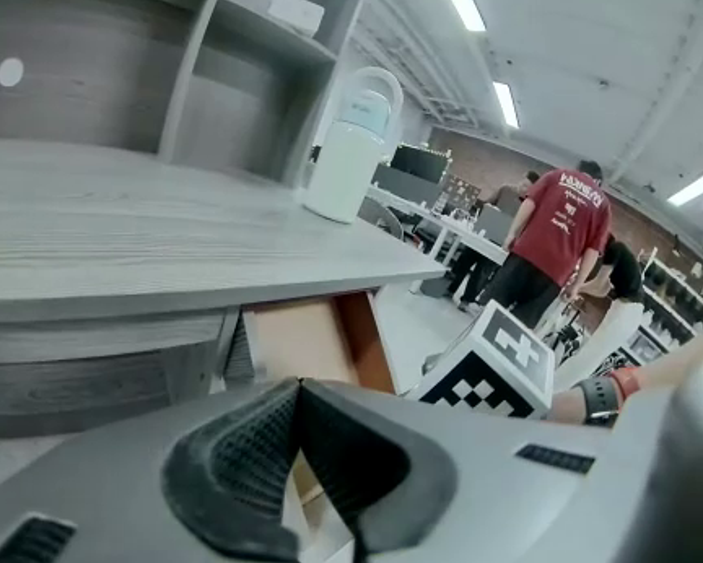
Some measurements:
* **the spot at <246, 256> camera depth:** 13.9 centimetres
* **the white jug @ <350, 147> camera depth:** 28.7 centimetres
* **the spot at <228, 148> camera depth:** 41.5 centimetres
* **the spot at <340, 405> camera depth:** 8.6 centimetres
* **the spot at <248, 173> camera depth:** 43.5 centimetres
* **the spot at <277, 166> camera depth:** 48.2 centimetres
